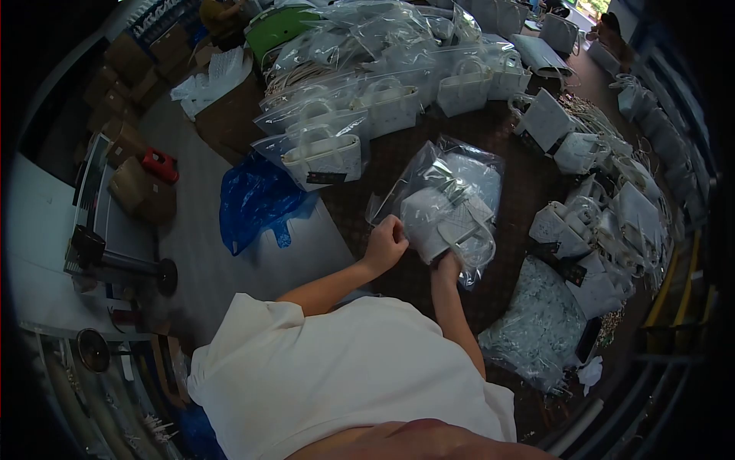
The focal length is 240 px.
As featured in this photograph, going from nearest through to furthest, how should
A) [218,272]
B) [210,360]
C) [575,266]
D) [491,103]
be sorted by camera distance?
[210,360] → [575,266] → [491,103] → [218,272]

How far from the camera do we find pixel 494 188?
615mm

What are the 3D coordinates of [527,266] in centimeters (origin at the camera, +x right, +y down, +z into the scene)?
(45.6, 10.1, 54.7)

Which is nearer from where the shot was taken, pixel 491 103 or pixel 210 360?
pixel 210 360

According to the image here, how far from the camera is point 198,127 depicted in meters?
1.040

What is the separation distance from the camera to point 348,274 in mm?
429

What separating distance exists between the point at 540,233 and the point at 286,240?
4.525ft

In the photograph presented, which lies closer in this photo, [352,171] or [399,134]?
[352,171]

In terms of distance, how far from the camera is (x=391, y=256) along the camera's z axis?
1.448 ft

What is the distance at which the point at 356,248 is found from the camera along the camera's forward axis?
67.2cm

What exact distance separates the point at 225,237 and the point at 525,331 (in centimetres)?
160.3

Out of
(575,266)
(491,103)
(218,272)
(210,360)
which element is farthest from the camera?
(218,272)

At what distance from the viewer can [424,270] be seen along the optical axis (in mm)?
605

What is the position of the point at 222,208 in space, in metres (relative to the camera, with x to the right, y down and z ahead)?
(-0.956, -0.148, 1.346)

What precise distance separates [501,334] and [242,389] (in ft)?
1.923

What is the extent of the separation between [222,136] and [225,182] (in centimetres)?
35.4

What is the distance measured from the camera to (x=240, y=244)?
136.6cm

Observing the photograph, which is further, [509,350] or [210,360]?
[509,350]

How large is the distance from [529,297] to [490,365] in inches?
8.46

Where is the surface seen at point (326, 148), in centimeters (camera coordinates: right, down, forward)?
(-10.4, -21.3, 57.3)

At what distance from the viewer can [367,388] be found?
172 millimetres

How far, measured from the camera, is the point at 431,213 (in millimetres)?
467

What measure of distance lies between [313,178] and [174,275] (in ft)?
5.576
